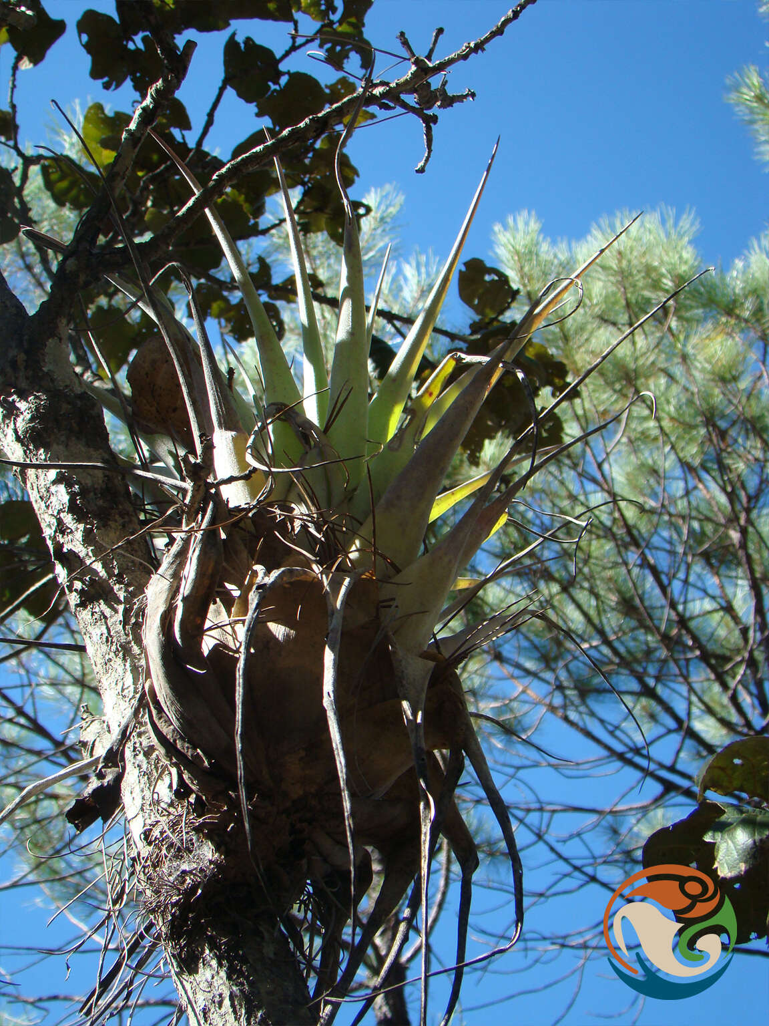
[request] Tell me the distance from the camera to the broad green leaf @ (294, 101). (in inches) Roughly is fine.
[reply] 42 in
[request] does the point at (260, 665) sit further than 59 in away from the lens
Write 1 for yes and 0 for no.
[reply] 0
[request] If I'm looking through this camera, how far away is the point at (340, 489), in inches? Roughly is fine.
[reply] 29 in
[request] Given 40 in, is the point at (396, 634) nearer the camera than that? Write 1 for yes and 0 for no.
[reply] 1
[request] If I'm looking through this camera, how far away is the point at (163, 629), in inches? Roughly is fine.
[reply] 25 in
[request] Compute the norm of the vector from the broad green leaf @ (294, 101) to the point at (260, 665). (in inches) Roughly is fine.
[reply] 24 in
